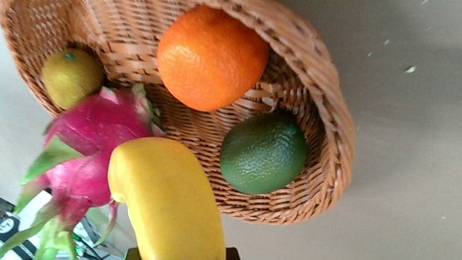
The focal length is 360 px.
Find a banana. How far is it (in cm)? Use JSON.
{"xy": [174, 237], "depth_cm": 13.1}
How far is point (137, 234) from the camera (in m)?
0.14
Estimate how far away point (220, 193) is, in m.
0.36
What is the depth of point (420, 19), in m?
0.22
